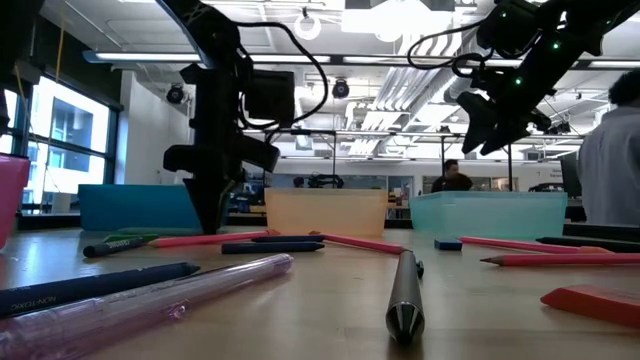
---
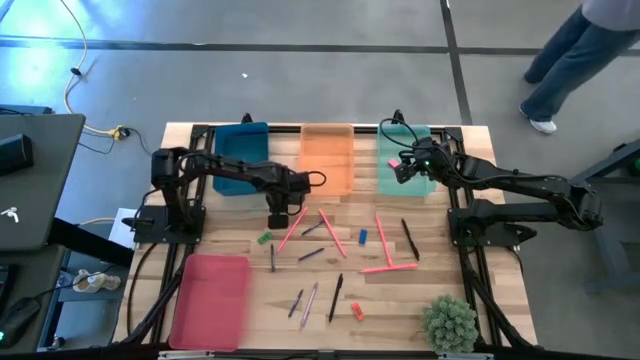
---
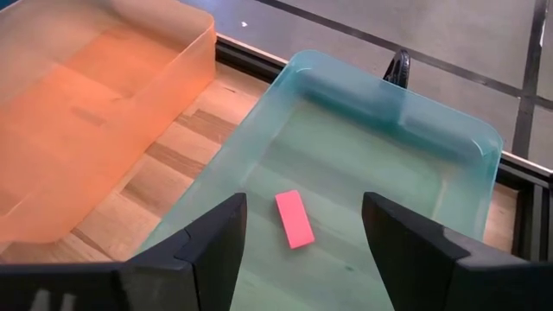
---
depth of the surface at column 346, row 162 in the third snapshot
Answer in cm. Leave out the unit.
27.9
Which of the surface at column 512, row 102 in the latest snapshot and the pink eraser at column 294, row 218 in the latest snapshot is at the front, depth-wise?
pink eraser at column 294, row 218 in the latest snapshot
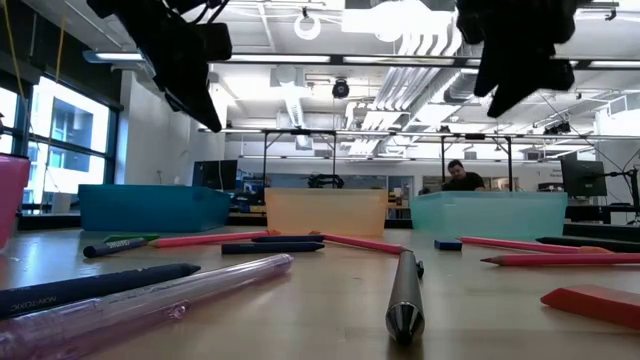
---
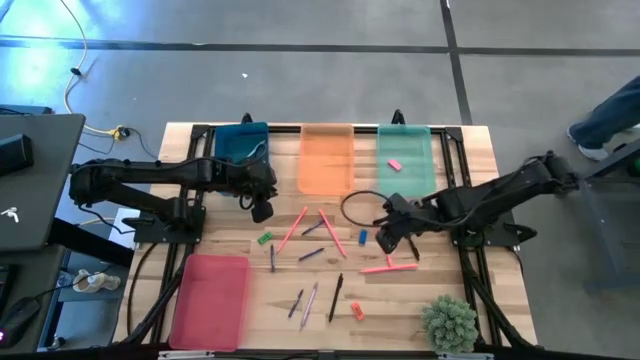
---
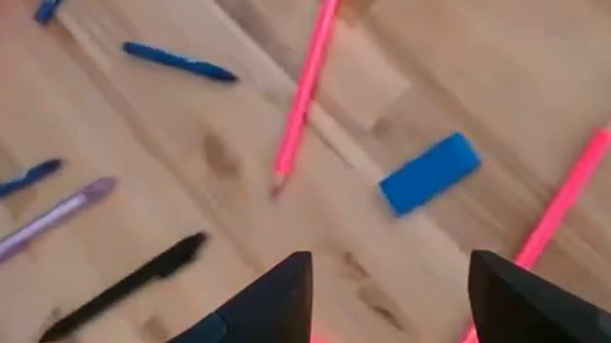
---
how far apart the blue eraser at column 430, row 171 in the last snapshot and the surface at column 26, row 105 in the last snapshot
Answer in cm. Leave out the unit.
29.9
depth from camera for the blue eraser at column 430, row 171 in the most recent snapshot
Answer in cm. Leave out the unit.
23.5
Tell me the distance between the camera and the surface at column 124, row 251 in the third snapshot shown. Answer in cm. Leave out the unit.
23.1
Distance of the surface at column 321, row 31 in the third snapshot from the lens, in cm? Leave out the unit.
167.2
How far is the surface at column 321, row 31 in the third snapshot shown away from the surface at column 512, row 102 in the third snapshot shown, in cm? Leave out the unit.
110.6
